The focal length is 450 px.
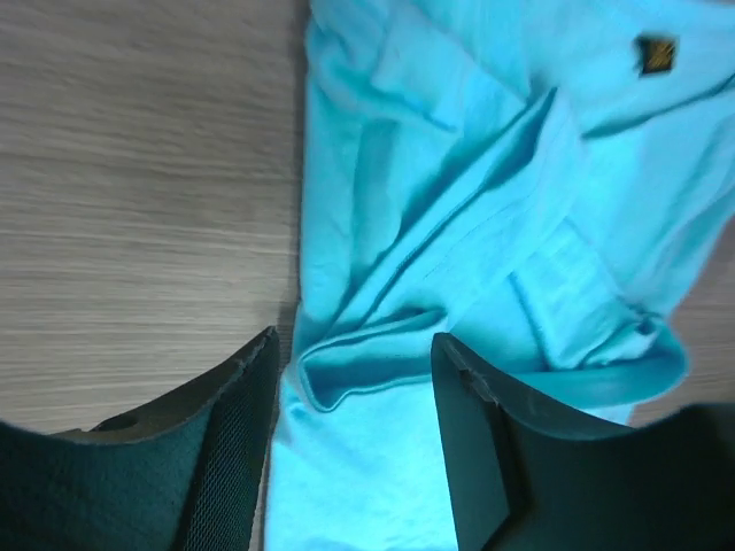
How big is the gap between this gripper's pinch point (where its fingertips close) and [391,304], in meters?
0.060

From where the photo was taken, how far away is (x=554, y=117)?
0.199 m

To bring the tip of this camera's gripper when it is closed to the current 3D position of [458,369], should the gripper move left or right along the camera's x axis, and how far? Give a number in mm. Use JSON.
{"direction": "right", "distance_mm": 25}

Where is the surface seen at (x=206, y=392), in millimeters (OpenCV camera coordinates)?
(-32, 22, 88)

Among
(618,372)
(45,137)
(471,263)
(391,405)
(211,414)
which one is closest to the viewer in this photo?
(211,414)

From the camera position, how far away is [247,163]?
17.0cm

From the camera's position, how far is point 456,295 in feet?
0.733

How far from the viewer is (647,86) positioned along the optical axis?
0.719 feet

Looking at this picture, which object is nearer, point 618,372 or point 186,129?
point 186,129

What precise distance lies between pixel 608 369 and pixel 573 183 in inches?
5.06

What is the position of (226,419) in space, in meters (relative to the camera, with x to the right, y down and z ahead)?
(-0.028, 0.028, 0.088)

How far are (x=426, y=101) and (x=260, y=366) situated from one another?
0.124m

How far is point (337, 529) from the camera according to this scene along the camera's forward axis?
0.965 feet

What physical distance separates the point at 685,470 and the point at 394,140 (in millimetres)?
162

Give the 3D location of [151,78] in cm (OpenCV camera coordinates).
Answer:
(-7.1, -6.6, 14.7)

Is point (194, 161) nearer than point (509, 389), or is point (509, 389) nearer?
point (509, 389)

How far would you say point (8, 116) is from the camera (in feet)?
0.454

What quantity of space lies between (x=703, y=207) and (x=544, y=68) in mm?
159

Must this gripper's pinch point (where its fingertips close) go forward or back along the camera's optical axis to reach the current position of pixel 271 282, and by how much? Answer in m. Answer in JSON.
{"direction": "forward", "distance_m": 0.047}

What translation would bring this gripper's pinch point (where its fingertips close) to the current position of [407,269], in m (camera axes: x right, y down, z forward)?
(0.021, -0.022, 0.052)

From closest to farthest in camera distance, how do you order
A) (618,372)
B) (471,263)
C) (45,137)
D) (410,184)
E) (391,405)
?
(45,137) → (410,184) → (471,263) → (391,405) → (618,372)

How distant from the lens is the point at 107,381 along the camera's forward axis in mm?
191

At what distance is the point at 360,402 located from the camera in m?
0.232

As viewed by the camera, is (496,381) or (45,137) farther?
(45,137)

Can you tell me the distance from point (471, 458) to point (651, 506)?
5.5 centimetres

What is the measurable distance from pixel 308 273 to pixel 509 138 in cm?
10.4

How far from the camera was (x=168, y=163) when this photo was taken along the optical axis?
16.0cm
